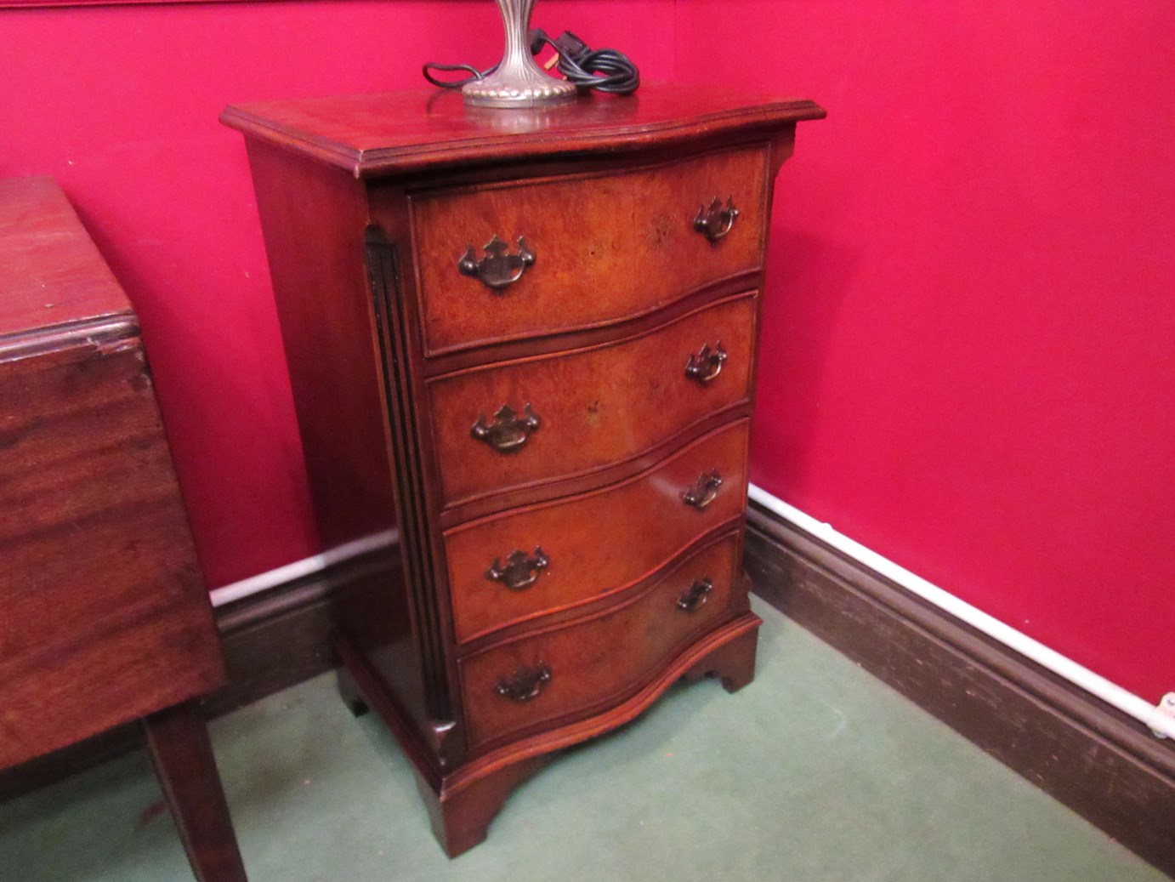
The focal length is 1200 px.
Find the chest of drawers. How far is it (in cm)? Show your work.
Position in the image: (522, 405)
Opposite edges: (480, 834), (510, 110)
Apparent size = √((510 - 480)² + (834 - 110)²) = 725 px
Real size ≈ 77.3 cm
Distance = focal length × real size / apparent size = 1200 × 77.3 / 725 = 127.9 cm
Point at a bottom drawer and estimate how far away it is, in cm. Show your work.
Position in the image: (598, 649)
Opposite edges: (467, 719), (737, 574)
Apparent size = √((737 - 467)² + (719 - 574)²) = 306 px
Real size ≈ 36.6 cm
Distance = focal length × real size / apparent size = 1200 × 36.6 / 306 = 143.5 cm
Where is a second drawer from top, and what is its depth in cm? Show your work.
Position in the image: (587, 403)
Opposite edges: (437, 455), (752, 347)
Apparent size = √((752 - 437)² + (455 - 347)²) = 333 px
Real size ≈ 35.3 cm
Distance = focal length × real size / apparent size = 1200 × 35.3 / 333 = 127.2 cm
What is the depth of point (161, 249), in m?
1.43
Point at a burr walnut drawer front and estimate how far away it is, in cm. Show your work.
Position in the image: (584, 245)
Opposite edges: (418, 280), (763, 206)
Apparent size = √((763 - 418)² + (280 - 206)²) = 353 px
Real size ≈ 35.0 cm
Distance = focal length × real size / apparent size = 1200 × 35.0 / 353 = 119.0 cm
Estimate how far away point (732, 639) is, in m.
1.61
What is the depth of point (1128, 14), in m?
1.22
